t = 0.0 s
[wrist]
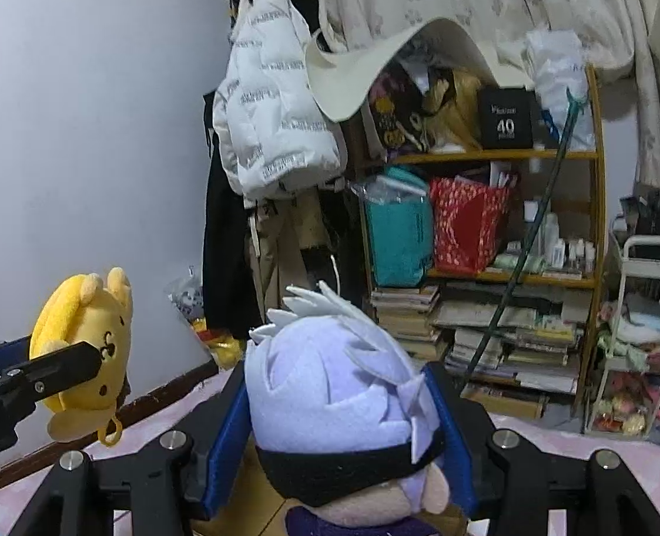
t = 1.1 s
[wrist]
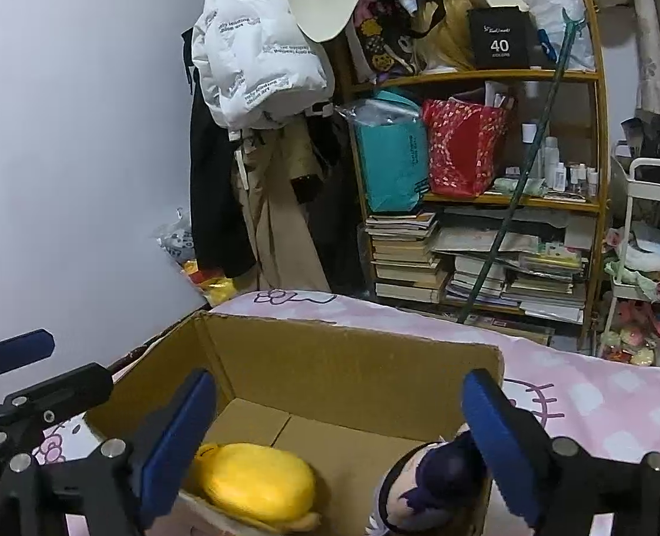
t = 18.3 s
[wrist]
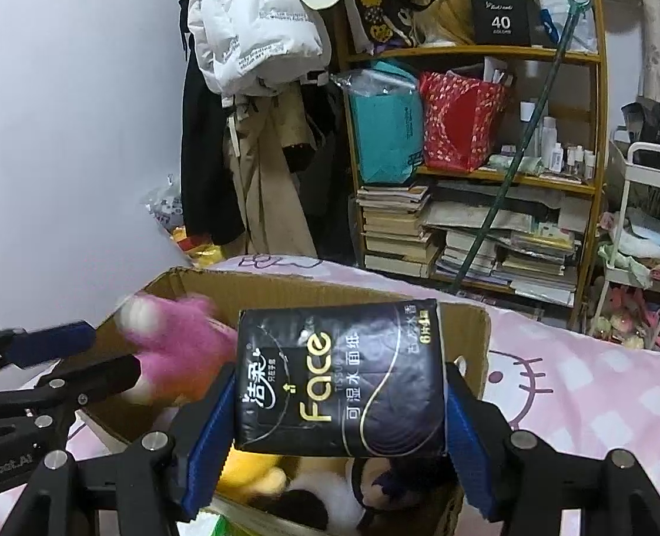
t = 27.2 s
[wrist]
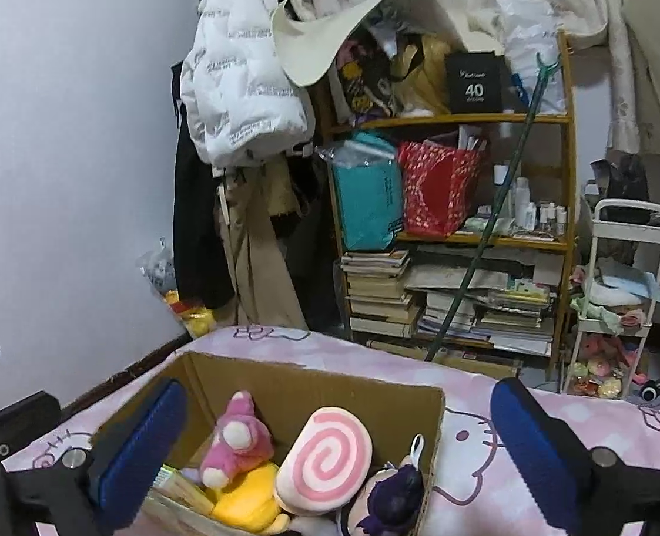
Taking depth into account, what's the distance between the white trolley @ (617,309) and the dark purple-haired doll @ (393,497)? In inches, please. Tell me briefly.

About 30.5 in apart.

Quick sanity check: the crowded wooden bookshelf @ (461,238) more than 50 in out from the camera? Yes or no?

no

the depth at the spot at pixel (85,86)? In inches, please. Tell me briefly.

Around 35.3 in.

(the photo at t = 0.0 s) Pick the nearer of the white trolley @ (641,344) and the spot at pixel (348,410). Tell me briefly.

Closer: the spot at pixel (348,410)

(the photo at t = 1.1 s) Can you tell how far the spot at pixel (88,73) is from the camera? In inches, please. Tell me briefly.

Maybe 33.6 in.

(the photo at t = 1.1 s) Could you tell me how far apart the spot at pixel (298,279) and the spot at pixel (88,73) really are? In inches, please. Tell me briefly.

Estimated: 39.7 in.

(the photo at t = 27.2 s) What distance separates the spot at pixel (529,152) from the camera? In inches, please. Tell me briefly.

Roughly 37.8 in.

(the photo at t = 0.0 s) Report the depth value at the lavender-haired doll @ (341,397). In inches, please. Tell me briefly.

Estimated at 3.5 in.

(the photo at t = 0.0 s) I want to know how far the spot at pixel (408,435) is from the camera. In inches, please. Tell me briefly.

I'd estimate 3.4 in.

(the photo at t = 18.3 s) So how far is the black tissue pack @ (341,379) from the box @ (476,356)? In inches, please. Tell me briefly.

My estimate is 4.0 in.

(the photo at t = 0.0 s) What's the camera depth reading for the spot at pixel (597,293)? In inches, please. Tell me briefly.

Somewhere near 29.3 in.

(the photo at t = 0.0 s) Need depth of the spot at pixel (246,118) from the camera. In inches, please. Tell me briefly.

Maybe 31.7 in.

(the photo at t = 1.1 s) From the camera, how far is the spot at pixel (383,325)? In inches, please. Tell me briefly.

That's 17.7 in.

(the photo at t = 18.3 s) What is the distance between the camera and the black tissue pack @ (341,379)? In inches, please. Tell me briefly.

Around 3.9 in.

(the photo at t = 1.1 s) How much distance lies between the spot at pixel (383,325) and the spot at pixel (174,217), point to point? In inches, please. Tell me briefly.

Close to 39.1 in.

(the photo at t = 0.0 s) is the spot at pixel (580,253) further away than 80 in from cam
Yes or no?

no

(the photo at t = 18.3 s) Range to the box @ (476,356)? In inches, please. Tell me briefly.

Around 6.7 in.

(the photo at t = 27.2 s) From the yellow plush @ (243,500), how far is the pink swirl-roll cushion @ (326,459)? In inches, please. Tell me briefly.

Somewhere around 3.1 in.

